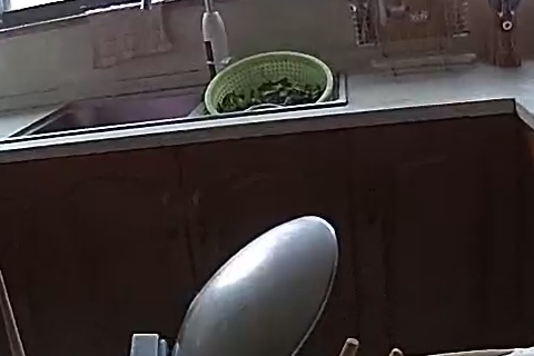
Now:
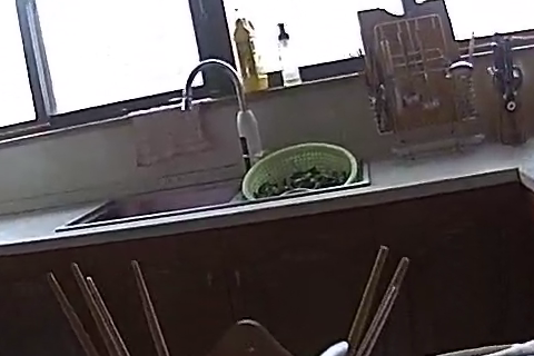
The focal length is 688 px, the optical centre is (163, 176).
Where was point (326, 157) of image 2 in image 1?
[299, 68]
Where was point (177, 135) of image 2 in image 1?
[137, 35]
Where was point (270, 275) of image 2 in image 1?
[231, 200]
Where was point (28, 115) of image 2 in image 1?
out of view
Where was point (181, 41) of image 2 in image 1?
out of view
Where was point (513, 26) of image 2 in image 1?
out of view
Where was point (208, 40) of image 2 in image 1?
out of view
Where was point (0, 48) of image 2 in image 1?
out of view
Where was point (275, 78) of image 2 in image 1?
out of view
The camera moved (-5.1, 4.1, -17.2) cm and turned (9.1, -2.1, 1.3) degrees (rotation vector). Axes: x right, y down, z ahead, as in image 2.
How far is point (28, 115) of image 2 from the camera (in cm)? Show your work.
Same point in image 1: out of view, so can't triangulate
Depth: about 251.0 cm
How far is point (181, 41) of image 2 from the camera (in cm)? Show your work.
Same point in image 1: out of view, so can't triangulate
Depth: about 233.0 cm
